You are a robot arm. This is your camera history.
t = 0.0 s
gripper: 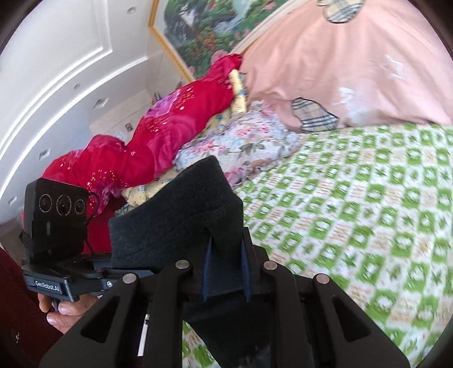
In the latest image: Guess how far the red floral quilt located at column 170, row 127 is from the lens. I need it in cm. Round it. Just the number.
55
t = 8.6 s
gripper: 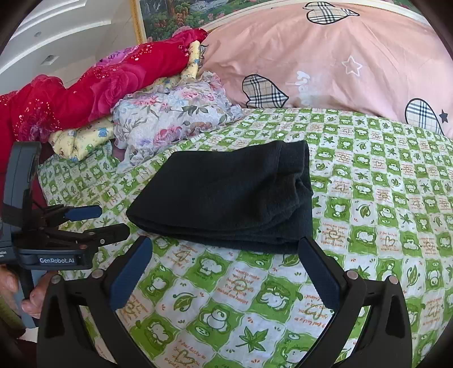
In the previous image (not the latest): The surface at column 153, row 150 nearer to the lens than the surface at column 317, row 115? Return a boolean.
false
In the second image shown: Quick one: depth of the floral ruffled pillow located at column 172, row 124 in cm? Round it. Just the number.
50
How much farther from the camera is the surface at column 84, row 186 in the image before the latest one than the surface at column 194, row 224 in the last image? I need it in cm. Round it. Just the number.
25
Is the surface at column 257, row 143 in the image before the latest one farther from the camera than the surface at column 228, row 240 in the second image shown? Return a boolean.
true
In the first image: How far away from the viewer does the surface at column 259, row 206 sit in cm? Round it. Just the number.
44
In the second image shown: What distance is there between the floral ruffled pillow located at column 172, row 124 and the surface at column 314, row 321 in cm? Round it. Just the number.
55
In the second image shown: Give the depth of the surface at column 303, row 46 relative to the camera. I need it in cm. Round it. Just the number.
34
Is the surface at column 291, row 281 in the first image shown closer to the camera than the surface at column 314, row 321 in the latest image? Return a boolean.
true
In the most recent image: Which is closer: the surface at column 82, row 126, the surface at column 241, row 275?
surface at column 241, row 275
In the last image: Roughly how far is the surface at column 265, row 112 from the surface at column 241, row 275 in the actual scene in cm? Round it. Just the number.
48
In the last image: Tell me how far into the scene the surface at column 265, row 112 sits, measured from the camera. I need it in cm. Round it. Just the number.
50
